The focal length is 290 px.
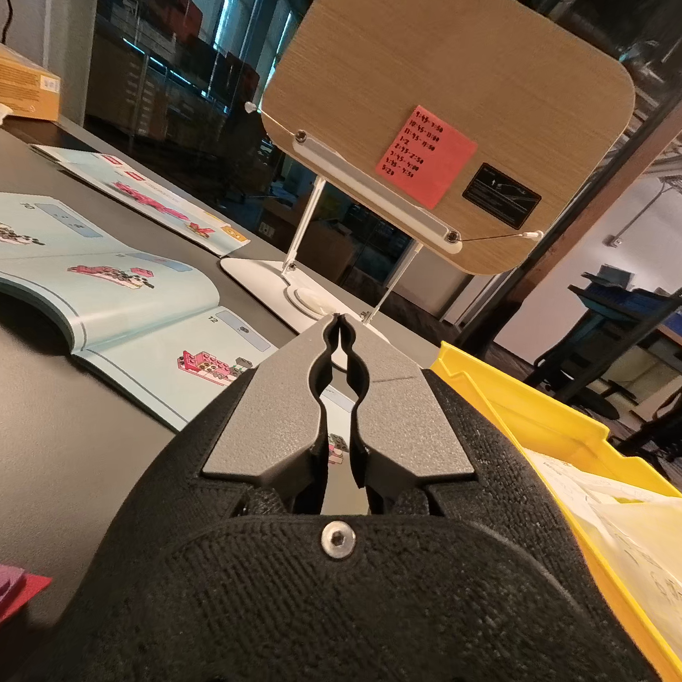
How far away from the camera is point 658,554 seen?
0.140m

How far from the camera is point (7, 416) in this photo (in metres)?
0.127

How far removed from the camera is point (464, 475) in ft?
0.211

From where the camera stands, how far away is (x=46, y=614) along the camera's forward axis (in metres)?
0.092

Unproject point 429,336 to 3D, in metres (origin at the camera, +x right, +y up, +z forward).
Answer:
(1.001, 0.050, 3.217)

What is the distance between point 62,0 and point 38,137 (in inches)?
129.92

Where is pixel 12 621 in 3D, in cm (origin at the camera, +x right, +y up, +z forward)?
(-10.0, -8.6, 8.8)

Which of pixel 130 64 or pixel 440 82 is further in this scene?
pixel 130 64

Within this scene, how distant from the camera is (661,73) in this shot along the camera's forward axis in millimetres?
2102

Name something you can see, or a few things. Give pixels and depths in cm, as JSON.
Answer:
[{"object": "wooden book stand", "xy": [443, 111], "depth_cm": 29.9}, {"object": "dark table", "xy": [55, 424], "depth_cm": 13.3}, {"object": "open instruction booklet", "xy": [129, 313], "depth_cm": 18.7}]

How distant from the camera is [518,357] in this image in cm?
482.9

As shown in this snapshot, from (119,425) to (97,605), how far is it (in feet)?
0.417

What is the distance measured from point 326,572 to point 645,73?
360.4 centimetres

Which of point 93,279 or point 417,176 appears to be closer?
point 93,279

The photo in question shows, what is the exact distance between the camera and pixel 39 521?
107mm

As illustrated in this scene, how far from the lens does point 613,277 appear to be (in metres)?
1.898

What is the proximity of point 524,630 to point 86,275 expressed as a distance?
0.837 feet

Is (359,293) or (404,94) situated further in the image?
(359,293)
